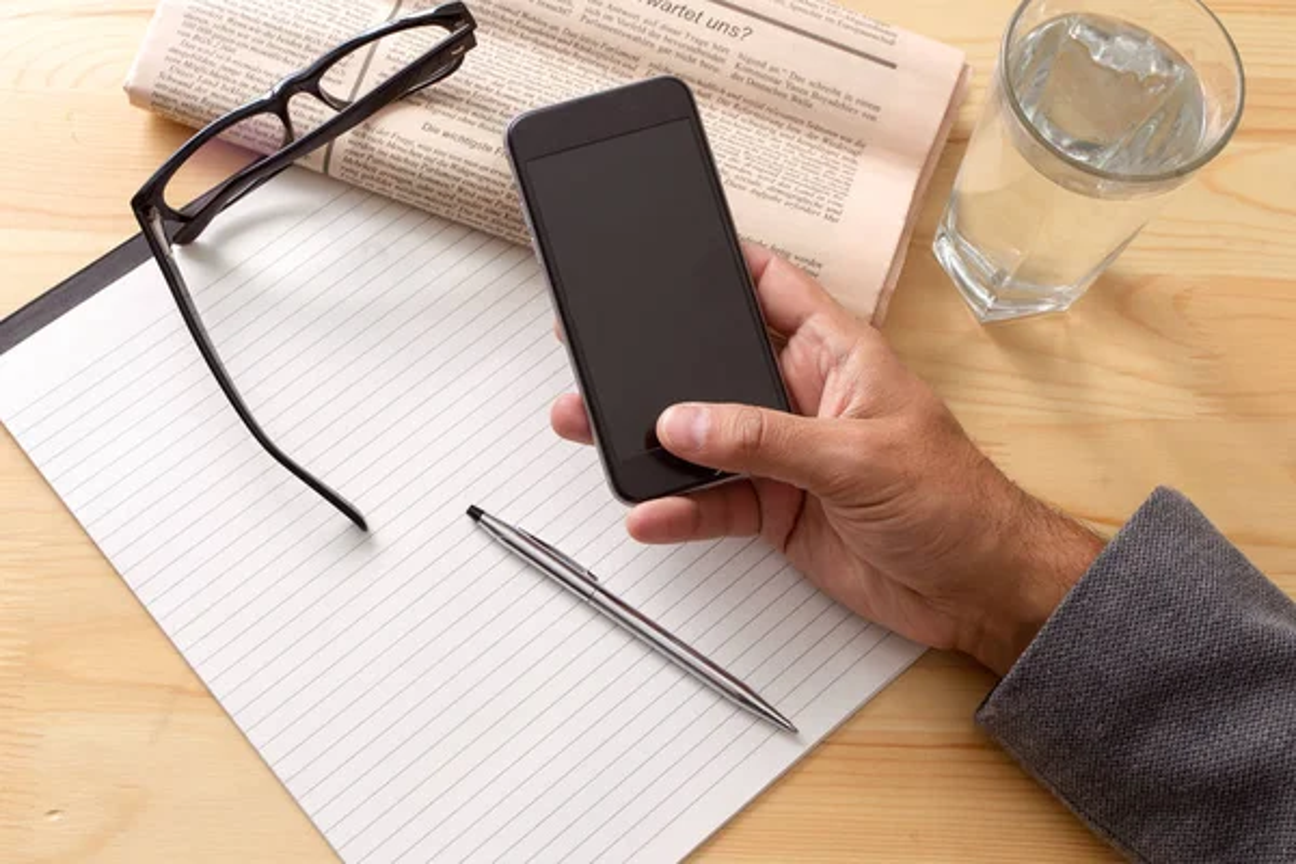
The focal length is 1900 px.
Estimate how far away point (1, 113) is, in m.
0.675
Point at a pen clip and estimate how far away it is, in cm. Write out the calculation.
Location: (558, 554)
Edges: (515, 528), (597, 579)
Apparent size = √((597 - 515)² + (579 - 528)²) = 97 px
True size ≈ 3.3 cm
Distance from the camera = focal length × true size / apparent size = 1900 × 3.3 / 97 = 64.6 cm
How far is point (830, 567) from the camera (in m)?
0.641
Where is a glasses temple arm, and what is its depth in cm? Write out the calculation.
Location: (227, 381)
Edges: (139, 214), (361, 530)
Apparent size = √((361 - 139)² + (530 - 214)²) = 386 px
True size ≈ 12.9 cm
Distance from the camera = focal length × true size / apparent size = 1900 × 12.9 / 386 = 63.5 cm
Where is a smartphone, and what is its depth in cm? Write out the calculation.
Location: (644, 273)
Edges: (601, 96), (692, 489)
Apparent size = √((692 - 601)² + (489 - 96)²) = 403 px
True size ≈ 13.3 cm
Distance from the camera = focal length × true size / apparent size = 1900 × 13.3 / 403 = 62.7 cm
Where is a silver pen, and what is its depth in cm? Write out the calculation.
Location: (625, 616)
Edges: (469, 508), (793, 733)
Apparent size = √((793 - 469)² + (733 - 508)²) = 394 px
True size ≈ 13.2 cm
Distance from the camera = focal length × true size / apparent size = 1900 × 13.2 / 394 = 63.7 cm
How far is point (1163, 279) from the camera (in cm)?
67.8
